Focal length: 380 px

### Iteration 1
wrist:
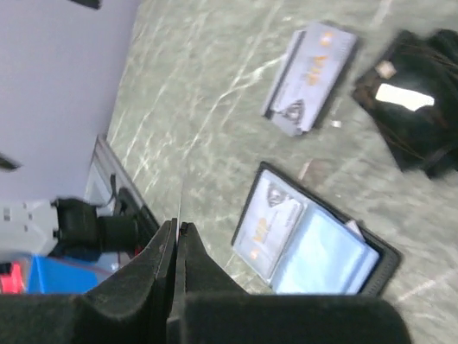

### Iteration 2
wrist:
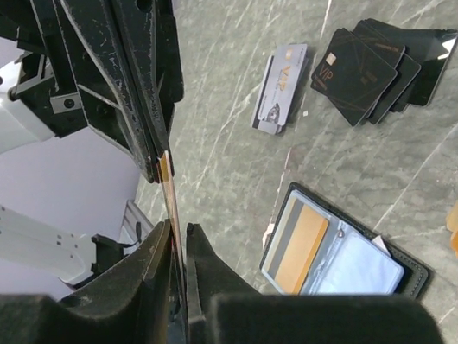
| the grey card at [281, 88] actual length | 99 mm |
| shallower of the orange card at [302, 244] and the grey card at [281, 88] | the orange card |
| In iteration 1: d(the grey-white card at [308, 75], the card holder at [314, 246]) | 149 mm |
